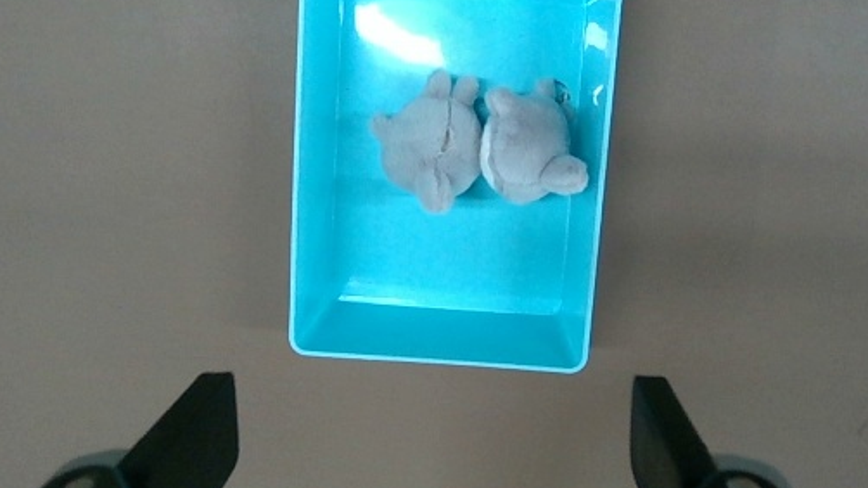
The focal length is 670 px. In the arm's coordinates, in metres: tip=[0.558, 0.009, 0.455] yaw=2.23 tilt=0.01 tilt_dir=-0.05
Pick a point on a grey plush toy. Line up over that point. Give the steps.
Grey plush toy: at (429, 141)
Going straight down, the gripper lands at: (468, 188)
Offset right in the picture: about -0.031 m
Offset up in the picture: about 0.042 m
Picture right, in the arm's axes = (cos(yaw), sin(yaw)) = (cos(2.23), sin(2.23)) = (-0.612, 0.790)
Picture up, in the arm's axes = (-sin(yaw), cos(yaw)) = (-0.790, -0.612)
Move = offset right * picture right + offset up * picture up = -0.031 * (-0.612, 0.790) + 0.042 * (-0.790, -0.612) = (-0.014, -0.050) m
Goal = tip + move = (0.558, 0.009) + (-0.014, -0.050) = (0.544, -0.041) m
Distance to move = sqrt((-0.014)^2 + (-0.050)^2) = 0.052 m
Lined up before the move (within 0.02 m)? 0.052 >= 0.02, so no
